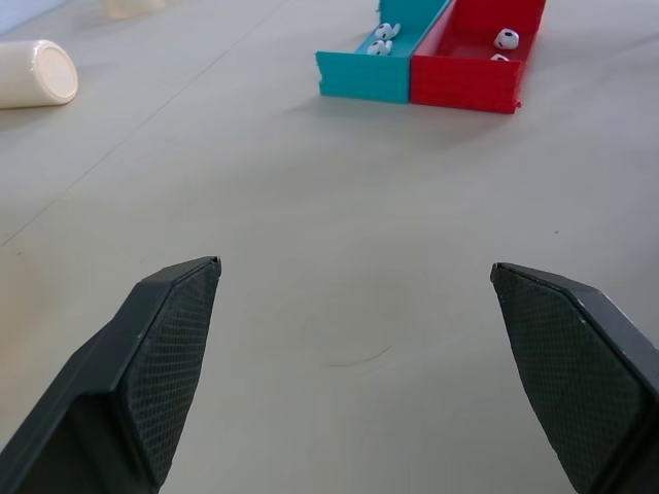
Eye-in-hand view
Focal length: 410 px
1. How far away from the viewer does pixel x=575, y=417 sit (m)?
~0.069 metres
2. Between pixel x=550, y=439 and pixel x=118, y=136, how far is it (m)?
~0.454 metres
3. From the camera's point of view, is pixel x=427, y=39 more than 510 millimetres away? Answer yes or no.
No
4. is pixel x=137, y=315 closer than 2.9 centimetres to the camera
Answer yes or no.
No
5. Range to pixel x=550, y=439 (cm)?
~7.6 centimetres
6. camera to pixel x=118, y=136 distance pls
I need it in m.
~0.416 metres
